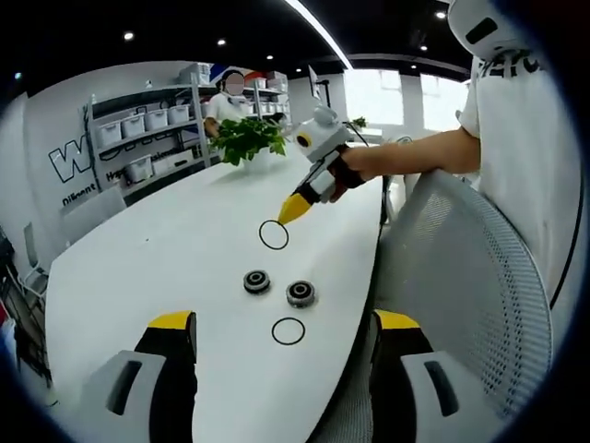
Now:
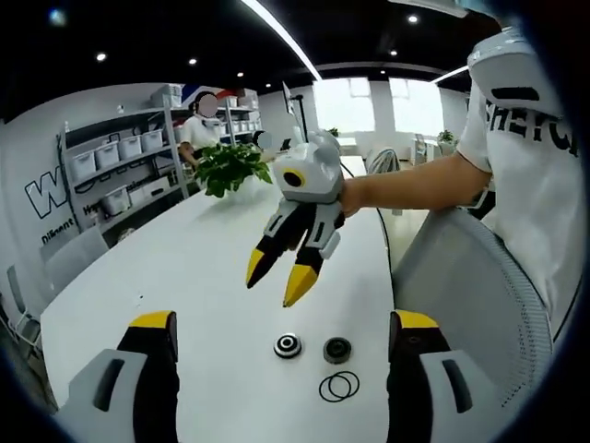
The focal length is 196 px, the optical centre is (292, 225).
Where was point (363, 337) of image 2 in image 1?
[335, 290]
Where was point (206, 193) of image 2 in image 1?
[224, 161]
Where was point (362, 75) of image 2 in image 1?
[393, 68]
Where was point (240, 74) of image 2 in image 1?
[269, 57]
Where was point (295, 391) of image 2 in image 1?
[251, 326]
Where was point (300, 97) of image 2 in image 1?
[326, 82]
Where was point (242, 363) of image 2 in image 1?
[214, 293]
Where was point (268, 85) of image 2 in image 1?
[298, 70]
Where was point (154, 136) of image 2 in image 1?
[181, 110]
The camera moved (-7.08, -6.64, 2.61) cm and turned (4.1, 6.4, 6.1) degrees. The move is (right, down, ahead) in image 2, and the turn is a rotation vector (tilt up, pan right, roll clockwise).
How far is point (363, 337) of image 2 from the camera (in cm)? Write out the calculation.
In image 1: (335, 290)
Lens distortion: too large to triangulate
Estimated depth ≈ 26.1 cm
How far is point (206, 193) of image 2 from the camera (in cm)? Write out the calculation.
In image 1: (224, 161)
Lens distortion: too large to triangulate
Estimated depth ≈ 84.5 cm
